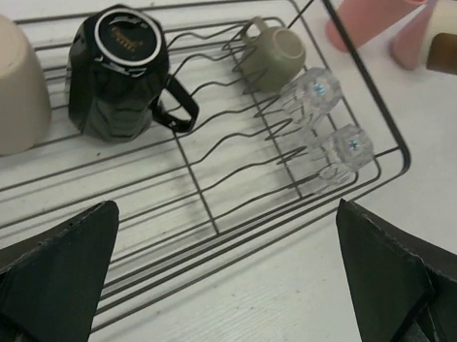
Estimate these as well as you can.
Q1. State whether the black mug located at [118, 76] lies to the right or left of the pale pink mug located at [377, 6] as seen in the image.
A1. left

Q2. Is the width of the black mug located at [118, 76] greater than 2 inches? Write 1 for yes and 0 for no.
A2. 1

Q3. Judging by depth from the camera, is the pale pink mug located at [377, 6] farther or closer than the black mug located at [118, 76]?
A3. farther

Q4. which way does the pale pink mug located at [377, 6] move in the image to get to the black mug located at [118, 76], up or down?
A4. down

